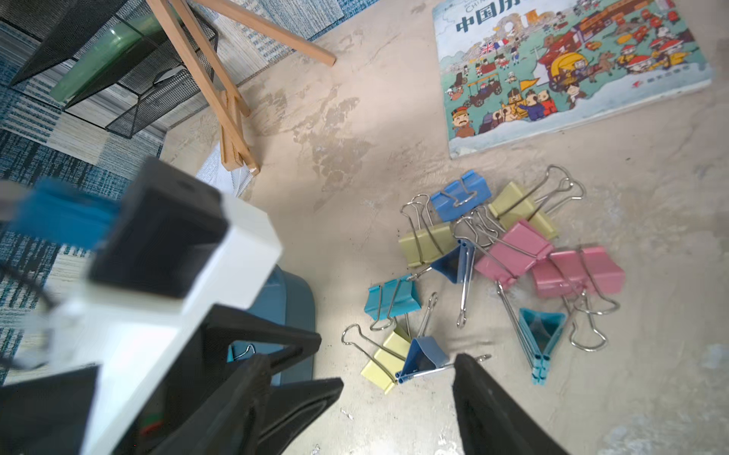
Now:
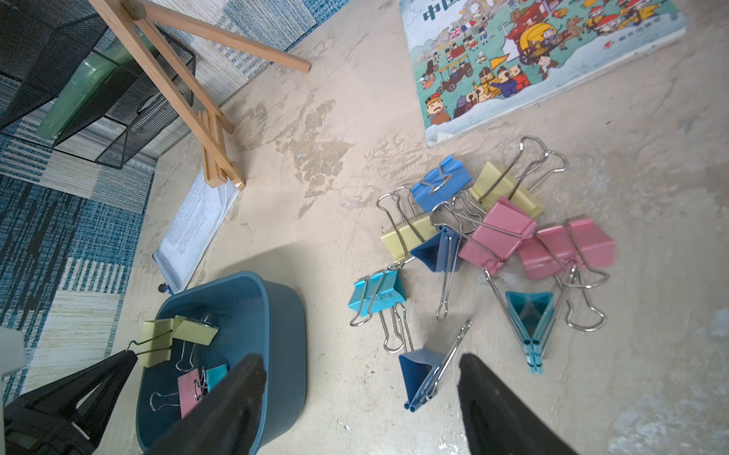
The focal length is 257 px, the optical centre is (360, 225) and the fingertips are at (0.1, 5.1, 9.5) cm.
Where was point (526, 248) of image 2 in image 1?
[539, 268]
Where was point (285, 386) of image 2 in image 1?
[295, 372]
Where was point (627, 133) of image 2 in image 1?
[644, 171]
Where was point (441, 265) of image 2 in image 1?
[460, 278]
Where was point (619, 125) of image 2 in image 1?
[638, 162]
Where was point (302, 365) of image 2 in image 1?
[310, 353]
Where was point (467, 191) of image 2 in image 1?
[486, 206]
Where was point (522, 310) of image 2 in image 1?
[530, 326]
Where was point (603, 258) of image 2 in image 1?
[612, 286]
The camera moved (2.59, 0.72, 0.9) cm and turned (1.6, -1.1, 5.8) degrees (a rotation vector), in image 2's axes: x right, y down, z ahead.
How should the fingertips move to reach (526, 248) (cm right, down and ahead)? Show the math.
In image 1: (539, 268)
Lens distortion: small
Corrected for the turn = (539, 268) rotated by (-1.6, 1.1, -5.8) degrees = (551, 257)
Disparity in x = 551 - 526 = 25 px
Pixels from centre = 551 - 360 = 191 px
Depth = (focal length × move right - pixels from centre × move ahead) / disparity = (257 × 2.59 - 191 × 0.9) / 25 = (665.63 - 171.9) / 25 = 493.73 / 25 = 19.7 cm
Right of the camera = (x - centre x) × depth / focal length = (526 - 360) × 19.7 / 257 = 12.7 cm
Down from the camera = (y - centre y) × depth / focal length = (248 - 225) × 19.7 / 257 = 1.8 cm
Offset = (right, down, depth) - fingertips = (12.7, 1.8, 19.7) - (0.1, 5.1, 9.5) = (12.6, -3.3, 10.2) cm
Between the fingers? no
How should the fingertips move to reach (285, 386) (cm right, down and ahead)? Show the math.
In image 1: (295, 372)
Lens distortion: small
Corrected for the turn = (295, 372) rotated by (-1.6, 1.1, -5.8) degrees = (315, 387)
Disparity in x = 315 - 285 = 30 px
Pixels from centre = 315 - 360 = -45 px
Depth = (focal length × move right - pixels from centre × move ahead) / disparity = (257 × 2.59 - (-45) × 0.9) / 30 = (665.63 - (-40.5)) / 30 = 706.13 / 30 = 23.5 cm
Right of the camera ≈ -6.9 cm
Down from the camera ≈ 13.8 cm
Offset = (right, down, depth) - fingertips = (-6.9, 13.8, 23.5) - (0.1, 5.1, 9.5) = (-7.0, 8.7, 14.0) cm
Between the fingers? no
